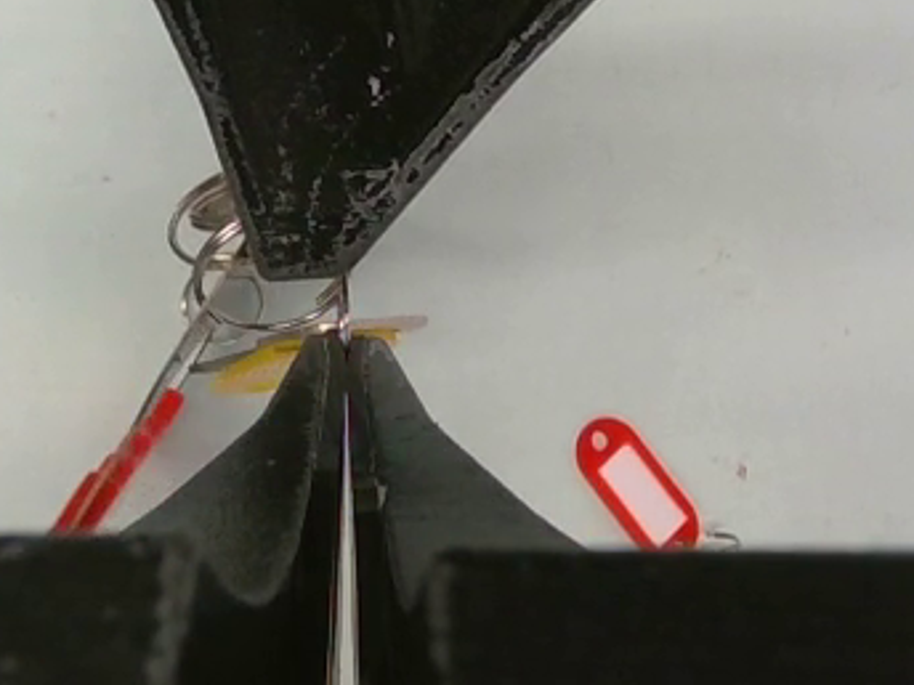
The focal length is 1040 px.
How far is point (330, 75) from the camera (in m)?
0.113
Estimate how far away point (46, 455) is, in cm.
26.7
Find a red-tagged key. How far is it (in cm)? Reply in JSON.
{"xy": [633, 481], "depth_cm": 31.3}
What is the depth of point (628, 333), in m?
0.328
